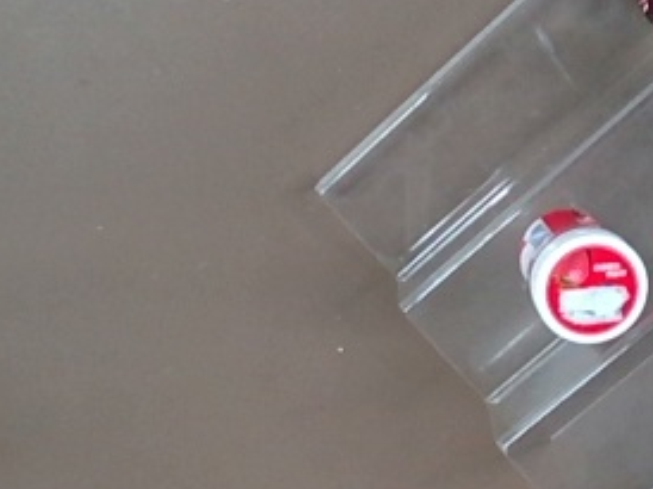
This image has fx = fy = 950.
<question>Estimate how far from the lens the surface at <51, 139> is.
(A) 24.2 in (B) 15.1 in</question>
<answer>A</answer>
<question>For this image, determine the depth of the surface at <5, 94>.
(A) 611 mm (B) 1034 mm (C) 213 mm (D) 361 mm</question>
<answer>A</answer>
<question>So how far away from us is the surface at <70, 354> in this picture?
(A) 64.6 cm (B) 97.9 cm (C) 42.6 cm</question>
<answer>A</answer>
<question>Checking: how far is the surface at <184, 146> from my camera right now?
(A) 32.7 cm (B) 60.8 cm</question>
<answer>B</answer>
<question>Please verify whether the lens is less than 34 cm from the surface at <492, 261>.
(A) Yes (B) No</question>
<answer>B</answer>
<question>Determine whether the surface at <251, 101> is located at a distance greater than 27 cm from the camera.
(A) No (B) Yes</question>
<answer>B</answer>
